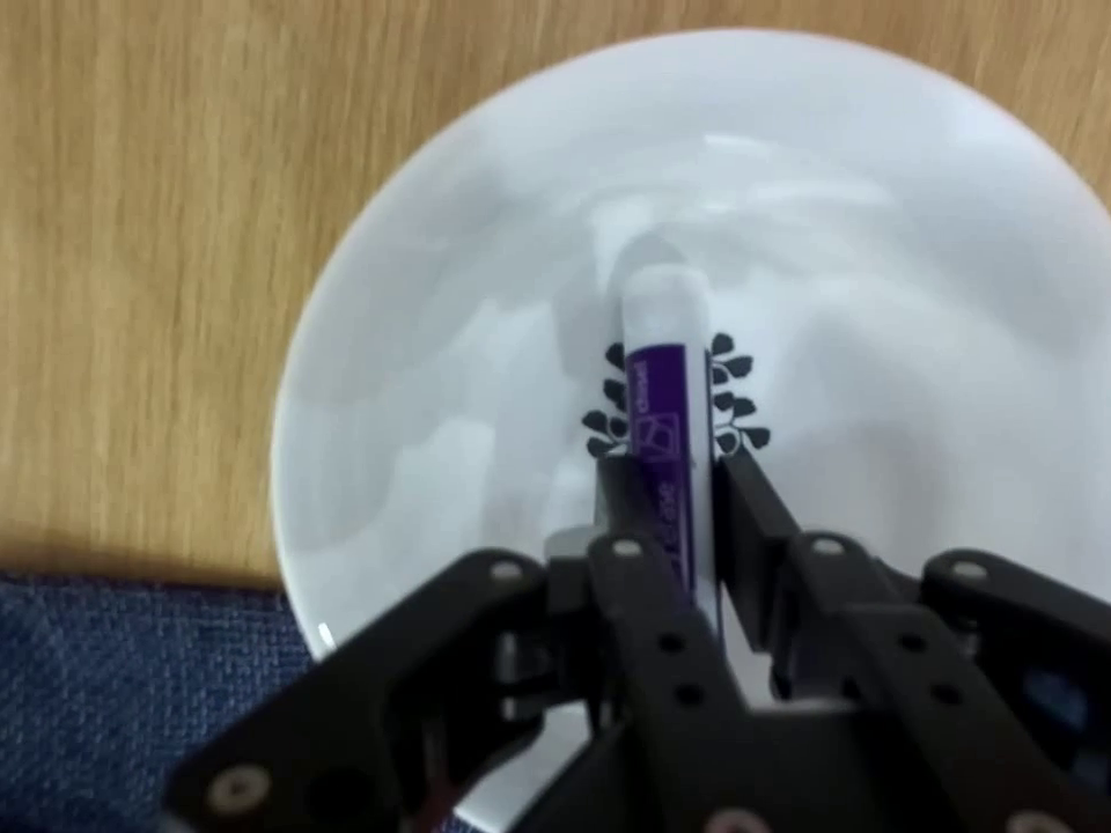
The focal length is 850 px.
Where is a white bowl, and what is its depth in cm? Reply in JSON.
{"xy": [937, 316], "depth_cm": 16.3}
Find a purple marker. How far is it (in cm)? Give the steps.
Pixel: (666, 290)
Edge pixels: (631, 450), (710, 447)
Size in the image = sqrt((710 - 631)**2 + (450 - 447)**2) = 79 px
Physical size ~ 1.5 cm
Depth = focal length * physical size / size in the image = 850 * 1.5 / 79 = 16.1 cm
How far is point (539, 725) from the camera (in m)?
0.125
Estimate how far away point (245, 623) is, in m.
0.213
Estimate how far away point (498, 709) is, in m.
0.123
